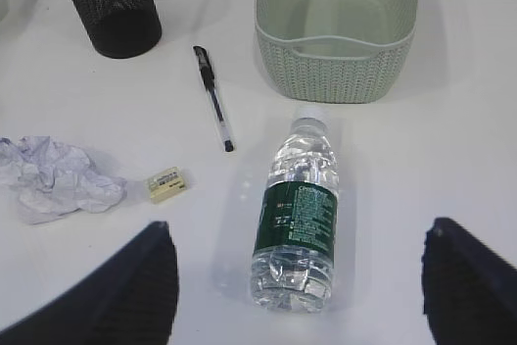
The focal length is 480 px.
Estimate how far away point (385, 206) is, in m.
0.422
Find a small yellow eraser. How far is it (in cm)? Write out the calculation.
Pixel: (165, 184)
Endpoints: (160, 173), (170, 196)
Apparent size = sqrt((170 - 160)^2 + (196 - 173)^2) = 25 px
Physical size: about 2.3 cm
Depth = focal length * physical size / apparent size = 480 * 2.3 / 25 = 44.2 cm
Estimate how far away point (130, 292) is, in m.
0.090
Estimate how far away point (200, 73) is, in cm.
52.6
